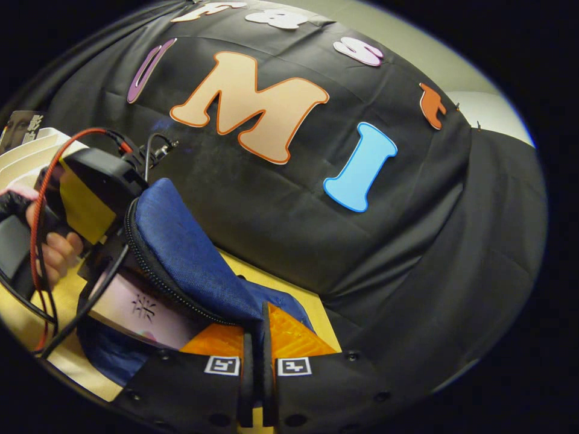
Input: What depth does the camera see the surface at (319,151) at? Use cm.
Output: 52.4 cm.
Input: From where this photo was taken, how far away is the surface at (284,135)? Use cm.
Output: 49.6 cm.
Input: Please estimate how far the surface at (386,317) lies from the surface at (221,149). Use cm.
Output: 98.0 cm.
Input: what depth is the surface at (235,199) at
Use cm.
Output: 55.0 cm.
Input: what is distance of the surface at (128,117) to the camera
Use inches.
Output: 15.3 in.
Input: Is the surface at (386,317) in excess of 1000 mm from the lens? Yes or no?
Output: No.
